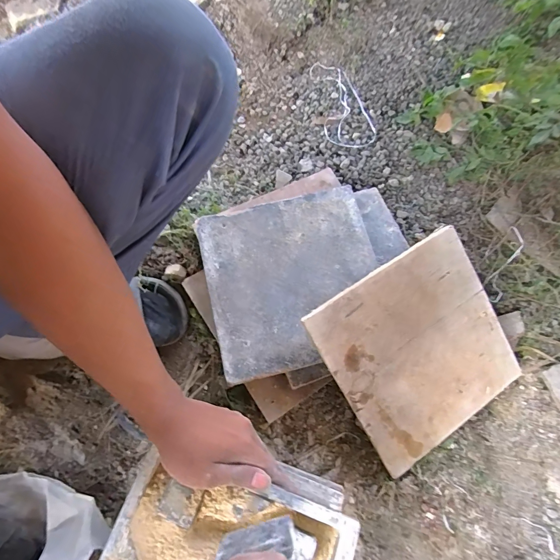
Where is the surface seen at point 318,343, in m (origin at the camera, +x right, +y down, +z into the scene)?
(0.047, 0.078, 0.427)

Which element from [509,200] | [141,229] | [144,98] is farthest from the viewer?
[509,200]

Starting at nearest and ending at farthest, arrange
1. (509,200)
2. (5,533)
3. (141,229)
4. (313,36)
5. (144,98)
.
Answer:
(144,98), (141,229), (5,533), (509,200), (313,36)

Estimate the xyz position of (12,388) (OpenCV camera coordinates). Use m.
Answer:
(-0.392, 0.160, 0.507)

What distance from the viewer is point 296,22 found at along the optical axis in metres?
0.696

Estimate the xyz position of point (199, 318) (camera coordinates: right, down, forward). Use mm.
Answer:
(-124, 60, 533)

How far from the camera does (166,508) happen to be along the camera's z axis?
347 millimetres

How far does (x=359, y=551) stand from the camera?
1.459 ft

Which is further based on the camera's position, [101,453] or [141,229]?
[101,453]

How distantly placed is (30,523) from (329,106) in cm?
79.6

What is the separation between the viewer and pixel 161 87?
9.53 inches

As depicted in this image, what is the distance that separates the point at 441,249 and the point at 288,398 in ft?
0.957

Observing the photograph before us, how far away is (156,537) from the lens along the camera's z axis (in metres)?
0.344

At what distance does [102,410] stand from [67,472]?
0.087m

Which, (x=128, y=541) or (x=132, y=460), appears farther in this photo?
(x=132, y=460)

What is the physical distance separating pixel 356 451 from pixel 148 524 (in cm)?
27.7

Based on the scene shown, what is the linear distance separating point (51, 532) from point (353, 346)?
0.425 meters

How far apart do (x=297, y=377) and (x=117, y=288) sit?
273 mm

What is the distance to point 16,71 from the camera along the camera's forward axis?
0.246m

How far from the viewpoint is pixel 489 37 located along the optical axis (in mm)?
677

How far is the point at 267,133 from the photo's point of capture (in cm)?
65.2

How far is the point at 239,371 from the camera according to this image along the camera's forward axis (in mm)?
452
